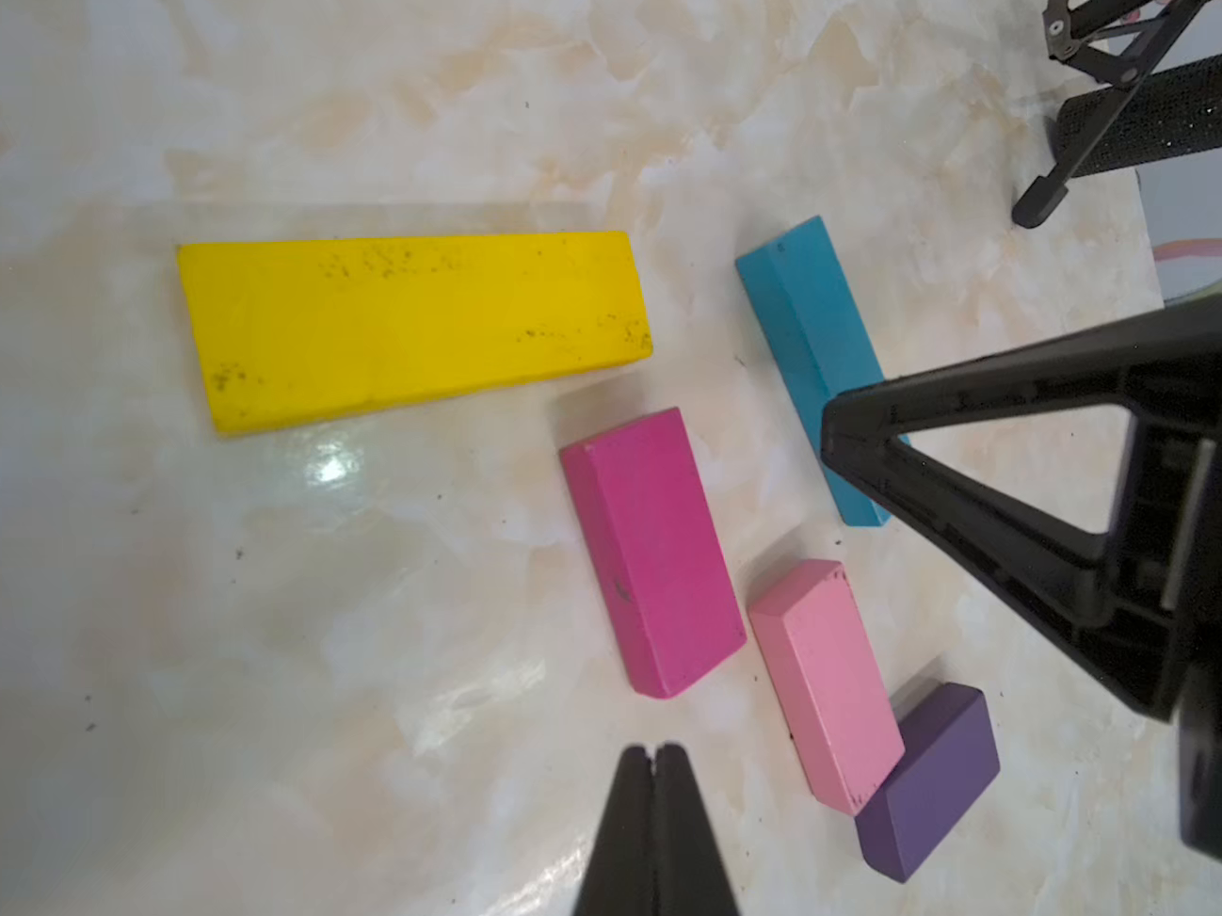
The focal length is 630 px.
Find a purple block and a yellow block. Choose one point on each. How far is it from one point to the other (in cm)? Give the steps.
Purple block: at (943, 771), depth ≈ 20.2 cm
Yellow block: at (335, 328), depth ≈ 11.3 cm
Difference across the image ≈ 19.1 cm
Depth difference = 20.2 − 11.3 = 8.9 cm
Straight-line distance = √(difference across the image² + depth difference²) = √(19.1² + 8.9²) = 21.1 cm
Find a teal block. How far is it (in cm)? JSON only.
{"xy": [793, 277], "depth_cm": 18.5}
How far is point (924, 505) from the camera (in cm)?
13.9
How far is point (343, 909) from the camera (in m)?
0.12
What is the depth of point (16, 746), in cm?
9.6
